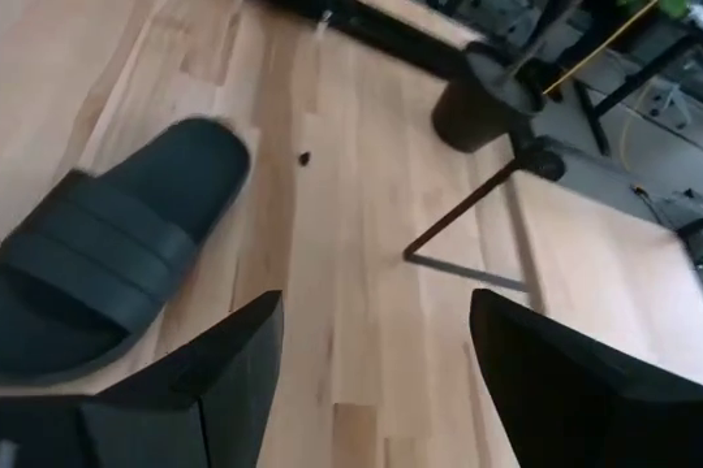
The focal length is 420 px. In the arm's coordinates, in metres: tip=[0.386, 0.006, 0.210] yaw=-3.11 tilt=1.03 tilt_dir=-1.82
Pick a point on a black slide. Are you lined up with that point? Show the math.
Black slide: at (52, 311)
Going straight down, the gripper lands at: (215, 437)
Gap right in the image ~ -0.110 m
Gap up in the image ~ 0.056 m
Image right, in the arm's axes = (cos(yaw), sin(yaw)) = (cos(-3.11), sin(-3.11)) = (-1.000, -0.032)
Image up, in the arm's axes = (-sin(yaw), cos(yaw)) = (0.032, -1.000)
Move = gap right * image right + gap up * image up = -0.110 * (-1.000, -0.032) + 0.056 * (0.032, -1.000) = (0.112, -0.052) m
Goal = tip + move = (0.386, 0.006) + (0.112, -0.052) = (0.498, -0.046) m
Length of the move = sqrt(0.112**2 + (-0.052)**2) = 0.123 m
Lined up (within 0.02 m)? 0.123 >= 0.02, so no
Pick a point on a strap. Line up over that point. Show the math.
Strap: at (31, 254)
Going straight down, the gripper lands at: (215, 437)
Gap right in the image ~ -0.125 m
Gap up in the image ~ 0.075 m
Image right, in the arm's axes = (cos(yaw), sin(yaw)) = (cos(-3.11), sin(-3.11)) = (-1.000, -0.032)
Image up, in the arm's axes = (-sin(yaw), cos(yaw)) = (0.032, -1.000)
Move = gap right * image right + gap up * image up = -0.125 * (-1.000, -0.032) + 0.075 * (0.032, -1.000) = (0.127, -0.071) m
Goal = tip + move = (0.386, 0.006) + (0.127, -0.071) = (0.513, -0.065) m
Length of the move = sqrt(0.127**2 + (-0.071)**2) = 0.145 m
Already lined up (within 0.02 m)? 0.145 >= 0.02, so no
